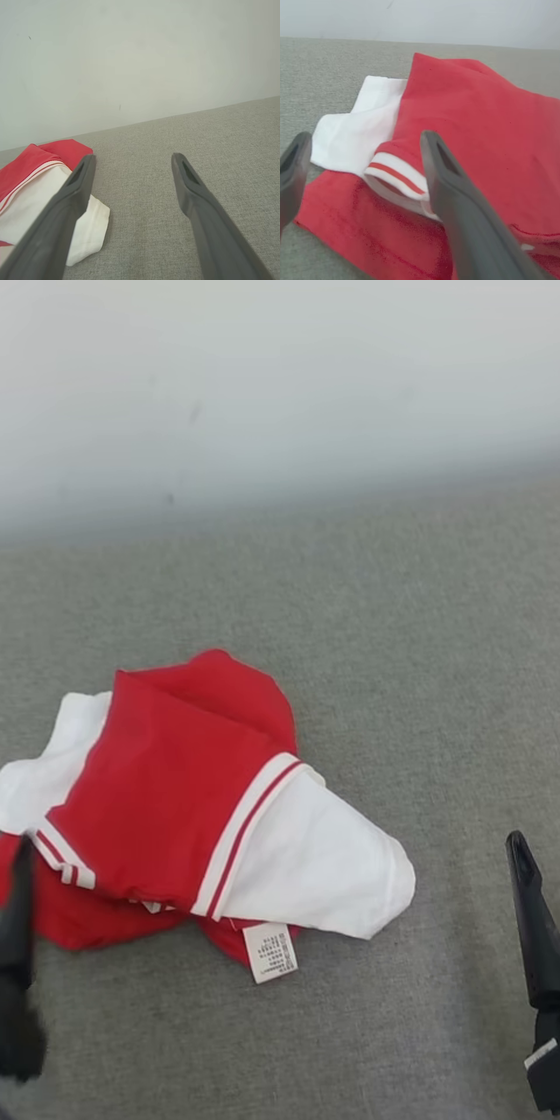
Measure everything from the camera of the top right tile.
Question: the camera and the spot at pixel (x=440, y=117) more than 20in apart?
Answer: No.

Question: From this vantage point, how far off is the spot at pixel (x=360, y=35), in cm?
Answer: 50.9cm.

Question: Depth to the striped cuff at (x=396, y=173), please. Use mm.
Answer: 145mm.

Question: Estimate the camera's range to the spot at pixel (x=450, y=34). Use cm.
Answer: 59.7cm.

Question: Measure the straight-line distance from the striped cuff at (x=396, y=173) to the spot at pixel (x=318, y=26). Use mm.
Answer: 428mm.

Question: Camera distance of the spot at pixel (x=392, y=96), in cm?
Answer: 22.5cm.

